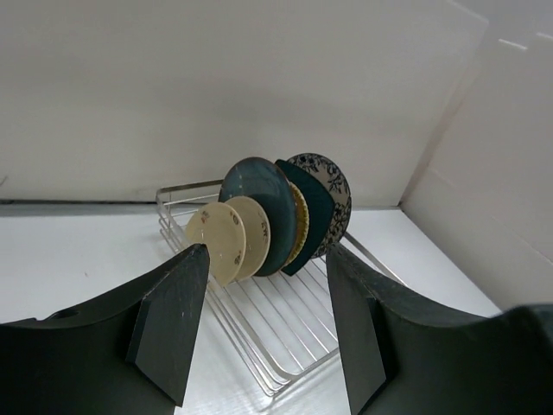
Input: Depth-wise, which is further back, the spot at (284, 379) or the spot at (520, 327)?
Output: the spot at (284, 379)
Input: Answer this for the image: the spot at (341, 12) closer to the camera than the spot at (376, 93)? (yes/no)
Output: yes
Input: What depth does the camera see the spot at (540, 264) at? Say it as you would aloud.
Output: seven hundred seventy-seven millimetres
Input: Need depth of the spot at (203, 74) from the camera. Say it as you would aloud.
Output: six hundred twenty-four millimetres
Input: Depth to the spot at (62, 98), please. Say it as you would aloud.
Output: five hundred fifty-six millimetres
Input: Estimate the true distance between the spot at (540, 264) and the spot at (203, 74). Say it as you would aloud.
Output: eight hundred fifty millimetres
